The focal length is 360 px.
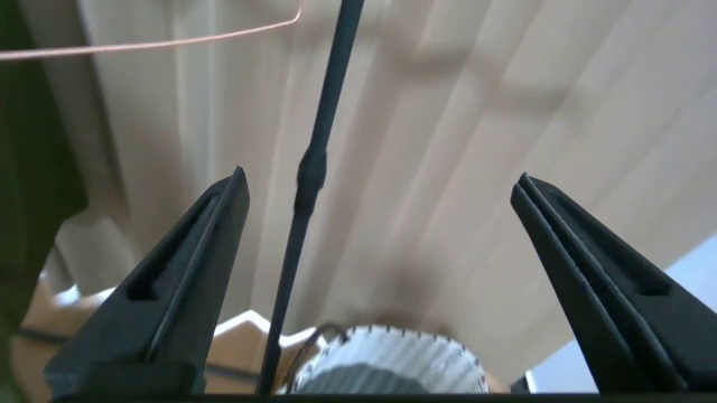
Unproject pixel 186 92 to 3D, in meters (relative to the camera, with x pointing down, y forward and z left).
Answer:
(-0.187, 0.621, 0.289)

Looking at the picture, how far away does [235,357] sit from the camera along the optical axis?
0.968 meters

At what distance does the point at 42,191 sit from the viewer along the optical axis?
623mm

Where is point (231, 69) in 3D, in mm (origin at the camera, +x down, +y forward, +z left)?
(-215, 592, 202)

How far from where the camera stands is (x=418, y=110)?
63.3cm

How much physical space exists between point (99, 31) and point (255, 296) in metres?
0.738

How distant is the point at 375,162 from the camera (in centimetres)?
71.8

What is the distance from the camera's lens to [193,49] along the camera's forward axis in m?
0.569

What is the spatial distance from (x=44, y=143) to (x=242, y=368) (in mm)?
679

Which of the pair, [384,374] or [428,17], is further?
[384,374]

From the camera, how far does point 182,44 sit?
56.1 cm

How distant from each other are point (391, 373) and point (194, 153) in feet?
1.985

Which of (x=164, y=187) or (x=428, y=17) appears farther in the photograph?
(x=164, y=187)

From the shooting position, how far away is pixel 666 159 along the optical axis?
0.606 metres

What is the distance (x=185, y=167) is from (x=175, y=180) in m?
0.050

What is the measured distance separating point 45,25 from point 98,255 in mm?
608

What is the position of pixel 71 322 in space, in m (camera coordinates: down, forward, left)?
(0.314, 0.932, 0.734)

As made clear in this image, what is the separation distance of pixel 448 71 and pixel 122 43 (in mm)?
520

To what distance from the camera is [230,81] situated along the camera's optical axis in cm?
60.6

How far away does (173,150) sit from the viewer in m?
0.711

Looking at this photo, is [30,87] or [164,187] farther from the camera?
[164,187]
